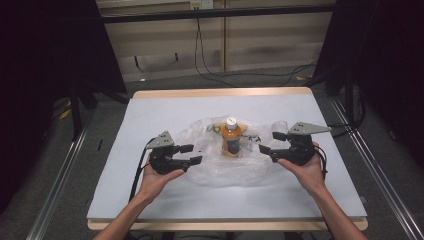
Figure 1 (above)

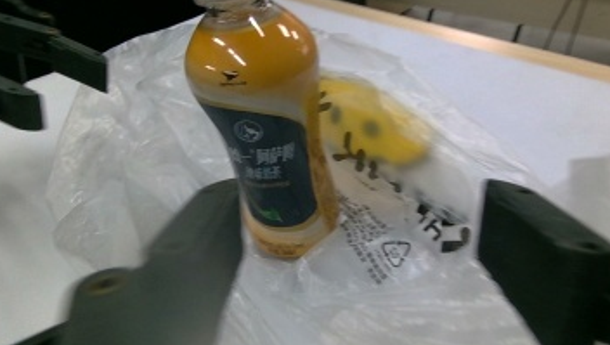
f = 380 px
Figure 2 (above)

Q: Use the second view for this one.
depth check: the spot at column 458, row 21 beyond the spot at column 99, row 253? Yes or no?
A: yes
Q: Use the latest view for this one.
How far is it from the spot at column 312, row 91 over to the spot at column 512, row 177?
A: 165mm
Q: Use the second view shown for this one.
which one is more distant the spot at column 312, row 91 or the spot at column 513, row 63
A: the spot at column 513, row 63
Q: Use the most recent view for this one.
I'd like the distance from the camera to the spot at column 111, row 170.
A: 325mm
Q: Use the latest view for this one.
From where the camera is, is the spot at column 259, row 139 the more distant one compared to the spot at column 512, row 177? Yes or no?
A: no
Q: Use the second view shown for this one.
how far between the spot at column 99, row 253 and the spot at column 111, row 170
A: 91mm
